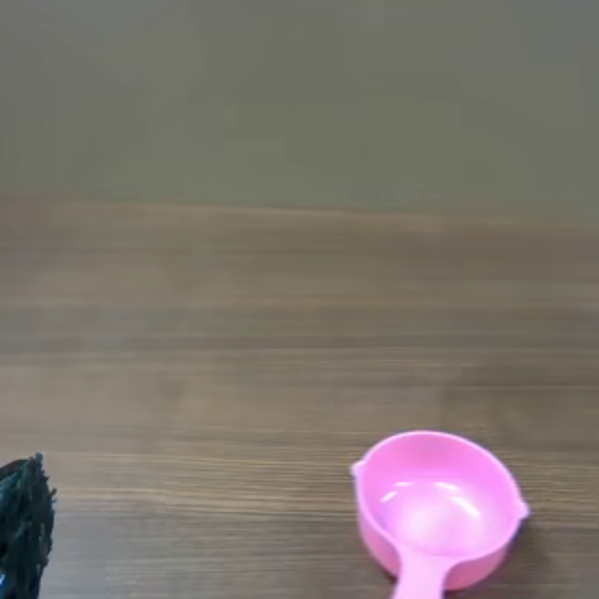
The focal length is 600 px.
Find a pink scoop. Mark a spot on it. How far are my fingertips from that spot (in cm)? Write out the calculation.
Where the fingertips would meet: at (337, 496), depth ≈ 9.5 cm
Pink scoop: at (444, 510), depth ≈ 29.2 cm
Ahead = object depth - fingertip depth = 29.2 - 9.5 = 19.7 cm
Right of the fingertips ≈ 5.0 cm
Down from the fingertips ≈ 7.7 cm
Straight-line distance = √(ahead² + right² + down²) = √(19.7² + 5.0² + 7.7²) = 21.7 cm
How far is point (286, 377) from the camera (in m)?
0.38
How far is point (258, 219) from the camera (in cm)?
58.6
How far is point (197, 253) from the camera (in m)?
0.52
